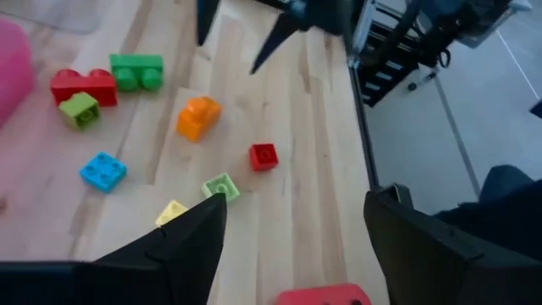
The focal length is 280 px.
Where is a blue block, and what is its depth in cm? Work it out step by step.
Pixel: (104, 170)
Endpoints: (91, 160), (116, 185)
Size in the image = sqrt((116 - 91)**2 + (185 - 160)**2) = 35 px
Actual size ~ 3.6 cm
Distance from the camera = focal length * actual size / size in the image = 280 * 3.6 / 35 = 28.8 cm
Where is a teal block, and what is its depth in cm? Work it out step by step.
Pixel: (221, 185)
Endpoints: (207, 197), (233, 183)
Size in the image = sqrt((233 - 207)**2 + (197 - 183)**2) = 30 px
Actual size ~ 3.5 cm
Distance from the camera = focal length * actual size / size in the image = 280 * 3.5 / 30 = 32.7 cm
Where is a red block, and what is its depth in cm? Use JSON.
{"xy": [70, 84], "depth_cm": 30.6}
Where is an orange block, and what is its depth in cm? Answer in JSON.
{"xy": [200, 113], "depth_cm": 33.0}
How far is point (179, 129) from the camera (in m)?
0.356
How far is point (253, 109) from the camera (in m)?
0.432
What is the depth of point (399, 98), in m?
2.227
